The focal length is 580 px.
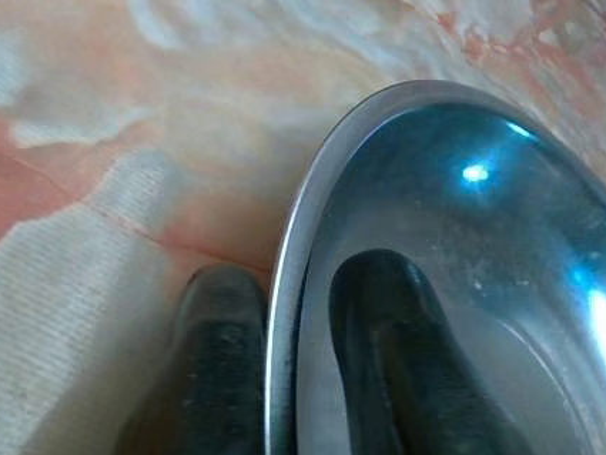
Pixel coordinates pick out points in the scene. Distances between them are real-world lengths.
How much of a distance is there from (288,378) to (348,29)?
0.160 meters

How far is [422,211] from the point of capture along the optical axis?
172 millimetres

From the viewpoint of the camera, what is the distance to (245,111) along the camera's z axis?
0.156 metres

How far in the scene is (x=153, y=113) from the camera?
0.447 feet

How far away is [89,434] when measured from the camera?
0.089m

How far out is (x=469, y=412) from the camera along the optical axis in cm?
6.3

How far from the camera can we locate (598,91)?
353mm

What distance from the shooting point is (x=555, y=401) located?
181 millimetres

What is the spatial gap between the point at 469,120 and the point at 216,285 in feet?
0.341

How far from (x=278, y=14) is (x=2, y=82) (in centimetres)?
9.5

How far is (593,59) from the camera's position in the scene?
0.379 m

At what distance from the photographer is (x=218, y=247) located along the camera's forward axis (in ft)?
0.419

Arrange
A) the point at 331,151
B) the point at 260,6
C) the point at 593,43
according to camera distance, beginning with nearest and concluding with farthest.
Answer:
1. the point at 331,151
2. the point at 260,6
3. the point at 593,43

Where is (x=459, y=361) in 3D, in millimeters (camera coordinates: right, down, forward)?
(19, 17, 72)

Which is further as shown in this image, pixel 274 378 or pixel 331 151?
pixel 331 151

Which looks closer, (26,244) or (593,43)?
(26,244)

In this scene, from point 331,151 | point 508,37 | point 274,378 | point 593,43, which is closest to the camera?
point 274,378

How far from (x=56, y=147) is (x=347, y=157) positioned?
6.1cm

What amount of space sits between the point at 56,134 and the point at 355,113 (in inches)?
2.66

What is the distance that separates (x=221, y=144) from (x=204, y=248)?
3.1cm

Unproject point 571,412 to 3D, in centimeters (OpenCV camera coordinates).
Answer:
(8.3, 5.7, 18.2)

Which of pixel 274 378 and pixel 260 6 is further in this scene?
pixel 260 6

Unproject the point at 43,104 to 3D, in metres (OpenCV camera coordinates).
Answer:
(-0.054, -0.026, 0.118)
